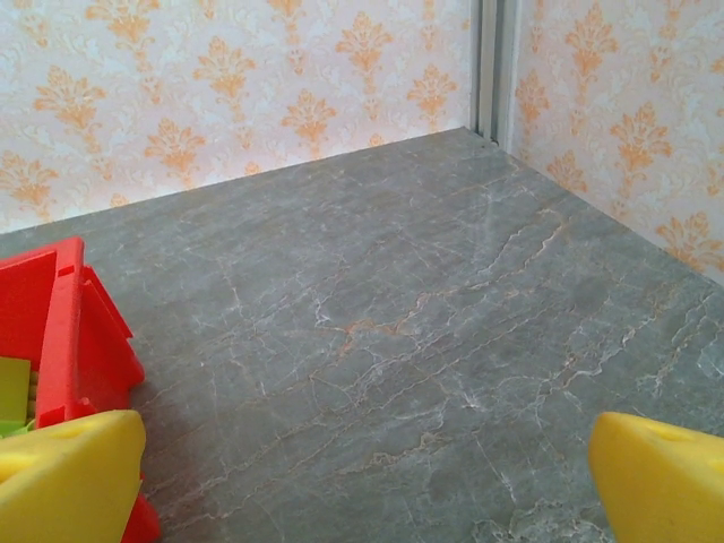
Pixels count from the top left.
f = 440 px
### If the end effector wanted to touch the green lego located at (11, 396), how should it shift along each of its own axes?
Move 16.3 cm to the left, 6.8 cm down and 8.6 cm forward.

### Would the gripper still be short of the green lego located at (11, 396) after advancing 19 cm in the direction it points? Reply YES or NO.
NO

